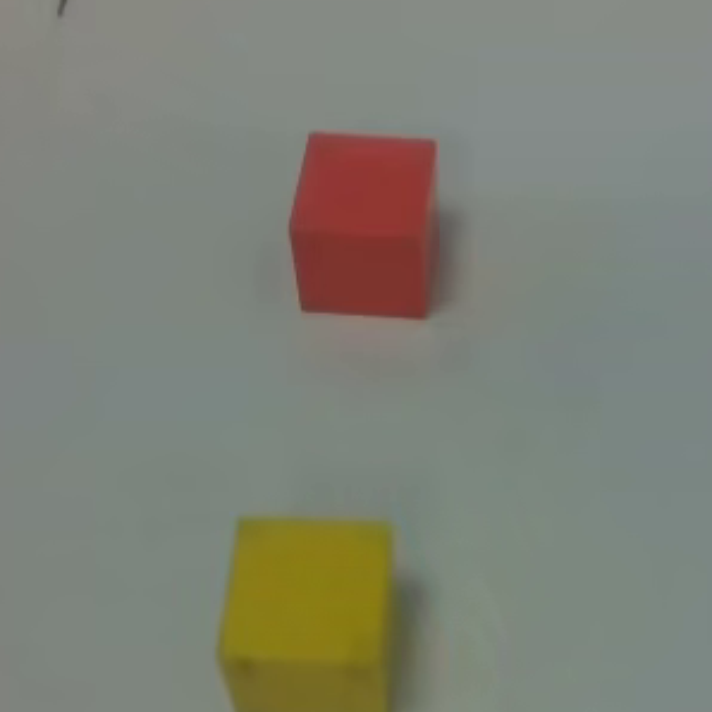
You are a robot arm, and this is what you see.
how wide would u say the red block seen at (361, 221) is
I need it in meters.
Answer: Side to side, the width of the red block seen at (361, 221) is about 0.043 meters.
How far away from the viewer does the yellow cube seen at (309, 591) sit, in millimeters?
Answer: Seen from the camera, the yellow cube seen at (309, 591) lies at a depth of 367 millimeters.
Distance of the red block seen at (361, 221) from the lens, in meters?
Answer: The red block seen at (361, 221) is at a depth of 0.438 meters.
